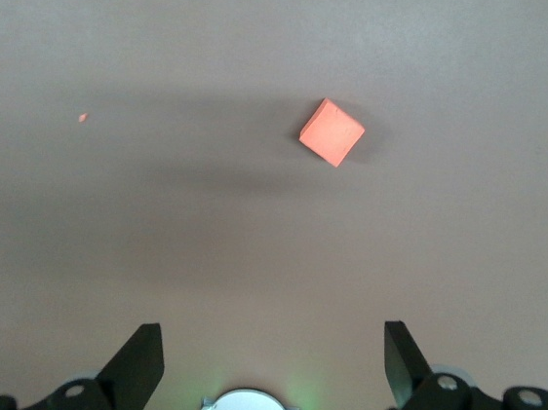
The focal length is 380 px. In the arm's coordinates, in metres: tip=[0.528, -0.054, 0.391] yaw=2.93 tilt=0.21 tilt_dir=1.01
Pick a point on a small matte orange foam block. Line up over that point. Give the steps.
Small matte orange foam block: at (332, 131)
Going straight down, the gripper lands at: (308, 146)
Error right in the image: about 0.032 m
Error up in the image: about 0.027 m
Image right, in the arm's axes = (cos(yaw), sin(yaw)) = (cos(2.93), sin(2.93)) = (-0.978, 0.210)
Image up, in the arm's axes = (-sin(yaw), cos(yaw)) = (-0.210, -0.978)
Move = error right * image right + error up * image up = 0.032 * (-0.978, 0.210) + 0.027 * (-0.210, -0.978) = (-0.037, -0.020) m
Target = tip + move = (0.528, -0.054) + (-0.037, -0.020) = (0.491, -0.074) m
Length of the move = sqrt((-0.037)^2 + (-0.020)^2) = 0.042 m
Lined up already (within 0.02 m)? 0.042 >= 0.02, so no
